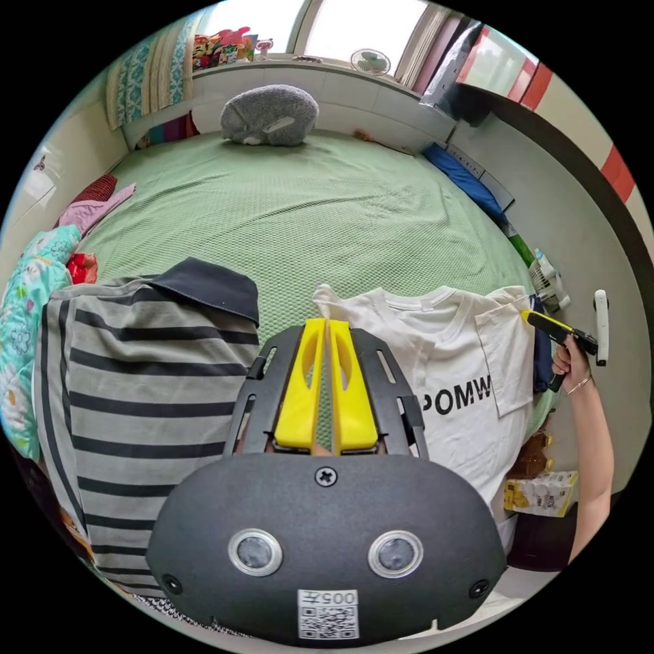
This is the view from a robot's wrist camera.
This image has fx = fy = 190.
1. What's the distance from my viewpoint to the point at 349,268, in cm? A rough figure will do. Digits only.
39
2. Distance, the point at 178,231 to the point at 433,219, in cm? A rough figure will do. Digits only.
80
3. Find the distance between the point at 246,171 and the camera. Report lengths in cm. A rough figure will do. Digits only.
51
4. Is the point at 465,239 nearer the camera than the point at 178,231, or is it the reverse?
point at 178,231
